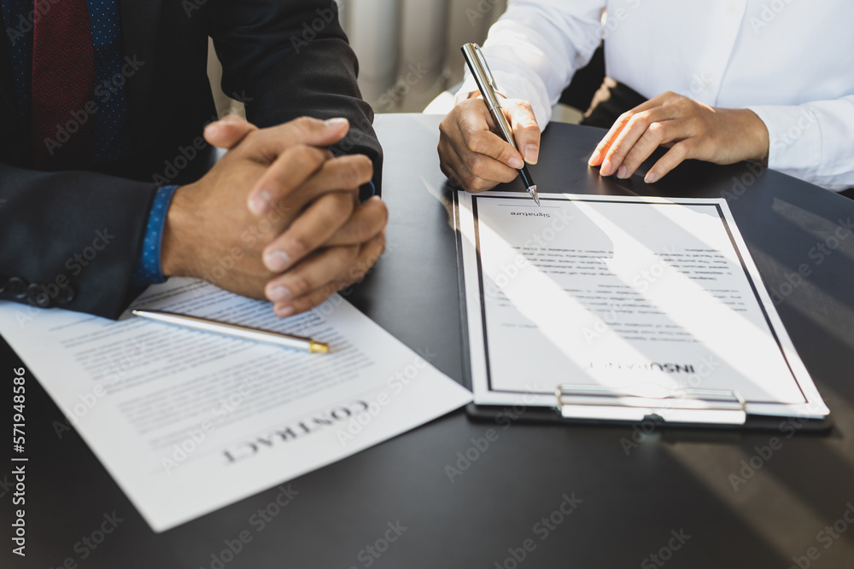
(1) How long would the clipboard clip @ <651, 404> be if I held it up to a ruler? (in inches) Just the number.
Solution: 4.4
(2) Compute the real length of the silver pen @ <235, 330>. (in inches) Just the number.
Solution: 4.9
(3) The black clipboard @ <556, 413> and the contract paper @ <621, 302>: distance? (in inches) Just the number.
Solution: 4.6
